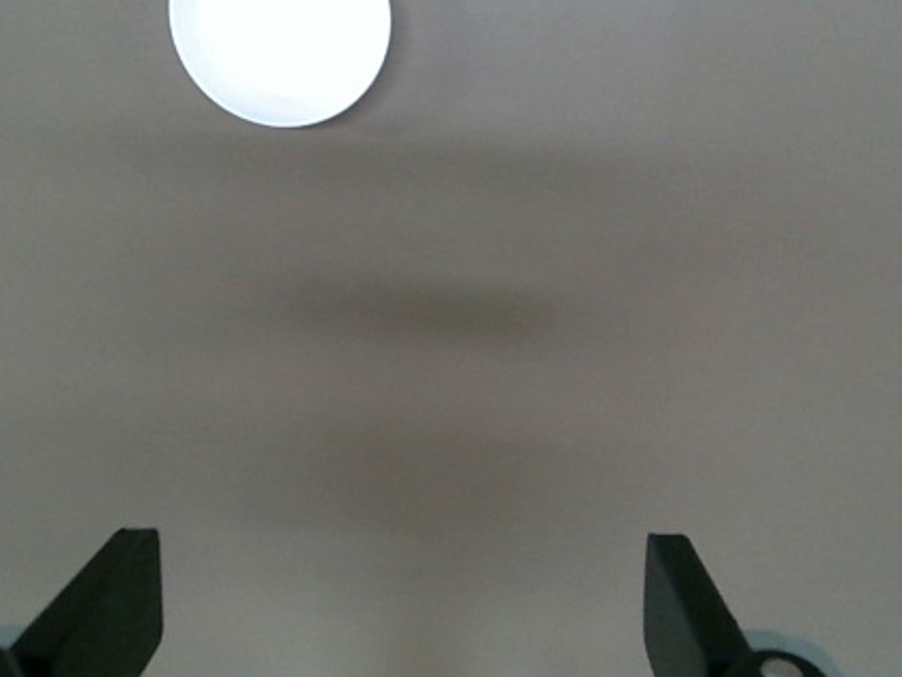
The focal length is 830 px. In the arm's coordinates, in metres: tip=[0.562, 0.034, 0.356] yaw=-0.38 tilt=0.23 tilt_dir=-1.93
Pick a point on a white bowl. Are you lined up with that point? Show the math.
White bowl: at (279, 5)
Going straight down, the gripper lands at: (437, 151)
Error right in the image ≈ -0.092 m
Error up in the image ≈ 0.090 m
Image right, in the arm's axes = (cos(yaw), sin(yaw)) = (cos(-0.38), sin(-0.38)) = (0.929, -0.371)
Image up, in the arm's axes = (-sin(yaw), cos(yaw)) = (0.371, 0.929)
Move = error right × image right + error up × image up = -0.092 × (0.929, -0.371) + 0.090 × (0.371, 0.929) = (-0.052, 0.118) m
New position = tip + move = (0.562, 0.034) + (-0.052, 0.118) = (0.510, 0.152) m
Distance to move = √((-0.052)² + 0.118²) = 0.129 m
Lined up (within 0.02 m)? 0.129 ≥ 0.02, so no
